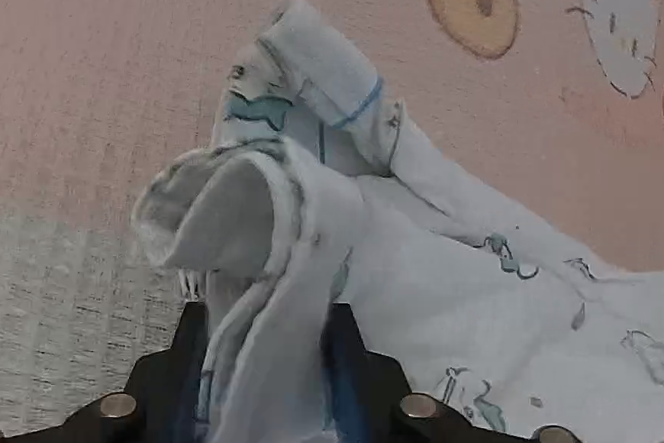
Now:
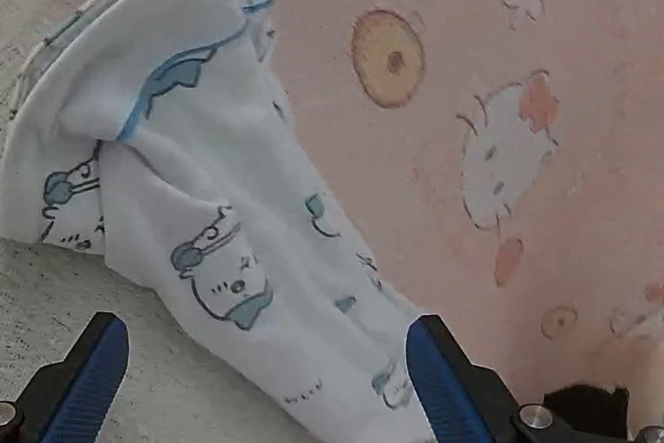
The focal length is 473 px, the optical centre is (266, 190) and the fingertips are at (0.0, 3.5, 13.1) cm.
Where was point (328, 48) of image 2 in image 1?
[420, 37]
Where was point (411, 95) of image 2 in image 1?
[517, 25]
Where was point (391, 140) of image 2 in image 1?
[526, 83]
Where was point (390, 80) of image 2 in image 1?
[490, 25]
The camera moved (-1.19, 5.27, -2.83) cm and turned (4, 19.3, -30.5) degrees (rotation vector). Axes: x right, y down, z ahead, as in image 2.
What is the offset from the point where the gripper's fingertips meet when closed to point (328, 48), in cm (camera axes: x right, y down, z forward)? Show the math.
In image 1: (420, 37)
Lens distortion: significant, but it mostly cancels in the depth
With the camera's turn undone = (420, 37) rotated by (-4, -19.3, 30.5) degrees = (304, 132)
Disparity in y = 132 - 48 = 84 px
Pixels from centre = 132 - 190 = -58 px
Depth = (focal length × move down - pixels from centre × move ahead) / disparity = (473 × 5.27 - (-58) × (-2.83)) / 84 = (2492.71 - 164.14) / 84 = 2328.57 / 84 = 27.7 cm
Right of the camera ≈ 3.8 cm
Down from the camera ≈ -8.6 cm
Offset = (right, down, depth) - fingertips = (3.8, -8.6, 27.7) - (0.0, 3.5, 13.1) = (3.8, -12.1, 14.6) cm
If I closed now, would that point be between the fingertips? no
